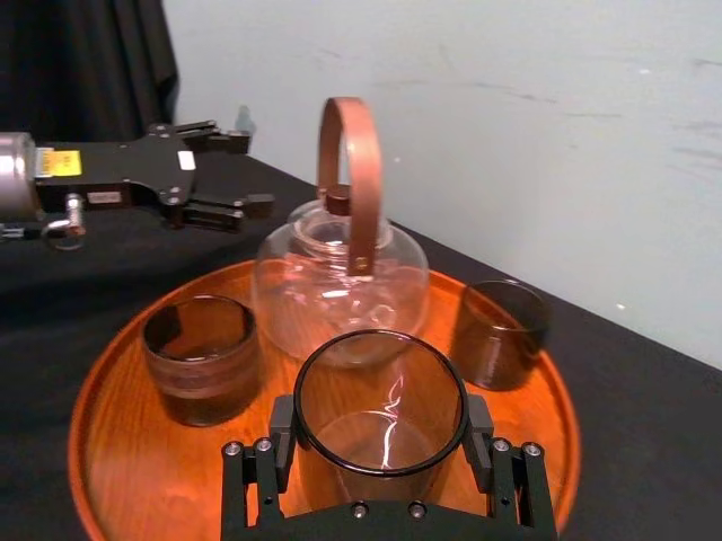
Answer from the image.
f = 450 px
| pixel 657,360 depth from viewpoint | 370 mm |
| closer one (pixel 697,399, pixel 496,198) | Pixel 697,399 |
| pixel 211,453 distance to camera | 270 mm |
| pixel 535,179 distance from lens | 438 mm |
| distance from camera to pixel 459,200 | 510 mm |
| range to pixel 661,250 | 379 mm |
